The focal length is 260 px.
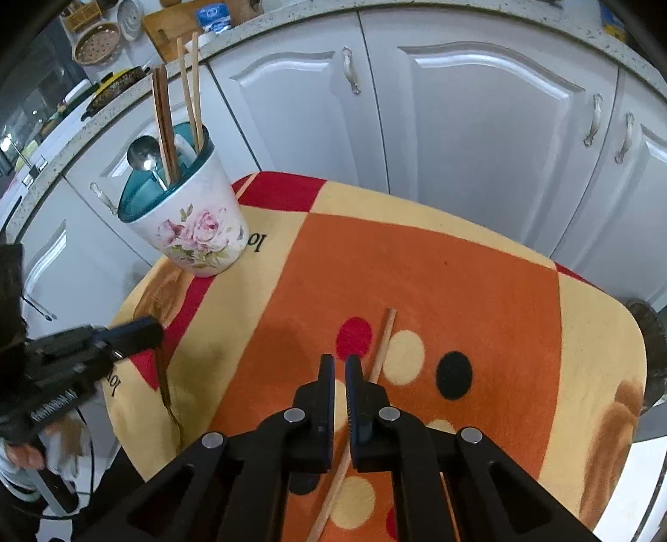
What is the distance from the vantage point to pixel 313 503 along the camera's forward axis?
0.413 feet

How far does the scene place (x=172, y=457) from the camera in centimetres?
15.8

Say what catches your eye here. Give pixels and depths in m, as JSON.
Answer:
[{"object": "wooden chopstick", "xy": [376, 369], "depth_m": 0.175}, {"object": "fork", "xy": [169, 399], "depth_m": 0.194}]

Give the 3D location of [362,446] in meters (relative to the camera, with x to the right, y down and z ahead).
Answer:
(0.009, 0.053, 0.067)

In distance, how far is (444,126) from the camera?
417 mm

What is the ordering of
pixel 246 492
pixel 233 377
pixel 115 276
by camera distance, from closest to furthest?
pixel 246 492 → pixel 233 377 → pixel 115 276

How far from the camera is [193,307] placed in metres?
0.252

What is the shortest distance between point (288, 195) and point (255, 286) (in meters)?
0.134

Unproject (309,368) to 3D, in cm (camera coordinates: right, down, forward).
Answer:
(-1.8, 7.3, 18.8)

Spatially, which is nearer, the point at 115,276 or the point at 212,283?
the point at 212,283

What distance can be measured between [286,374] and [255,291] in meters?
0.090

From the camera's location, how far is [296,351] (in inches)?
7.82

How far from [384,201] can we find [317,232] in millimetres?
79

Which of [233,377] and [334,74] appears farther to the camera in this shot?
[334,74]

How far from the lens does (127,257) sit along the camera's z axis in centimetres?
51.8

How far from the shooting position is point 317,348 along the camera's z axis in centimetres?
19.6

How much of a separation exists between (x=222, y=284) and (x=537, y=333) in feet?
0.980

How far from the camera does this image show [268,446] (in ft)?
0.197
